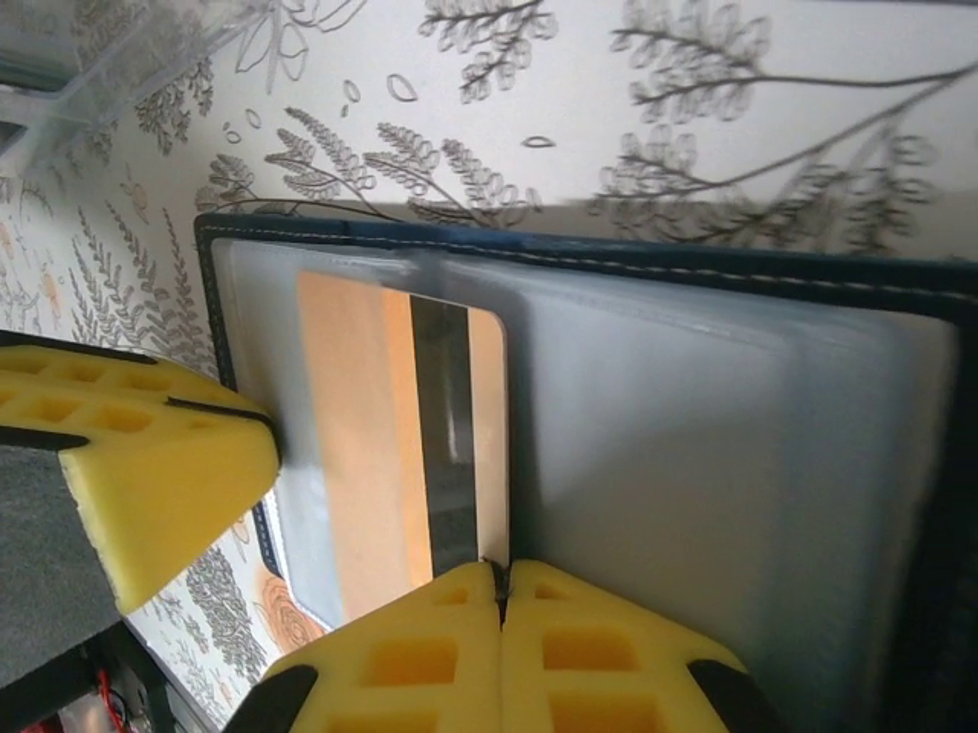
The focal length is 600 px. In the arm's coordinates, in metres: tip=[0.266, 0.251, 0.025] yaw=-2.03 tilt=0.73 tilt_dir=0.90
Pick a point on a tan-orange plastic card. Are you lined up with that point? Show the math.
Tan-orange plastic card: pixel (359, 443)
Where the gripper would land if lowered straight down: (555, 550)
Error right in the image ≈ -0.033 m
Error up in the image ≈ 0.016 m
Image right, in the arm's axes = (cos(yaw), sin(yaw)) = (cos(-2.03), sin(-2.03)) = (-0.443, -0.896)
Image up, in the arm's axes = (-sin(yaw), cos(yaw)) = (0.896, -0.443)
Move = error right × image right + error up × image up = -0.033 × (-0.443, -0.896) + 0.016 × (0.896, -0.443) = (0.029, 0.022) m
New position = tip + move = (0.266, 0.251) + (0.029, 0.022) = (0.295, 0.273) m
Distance to move = √(0.029² + 0.022²) = 0.036 m
Lined up (within 0.02 m)? 0.036 ≥ 0.02, so no
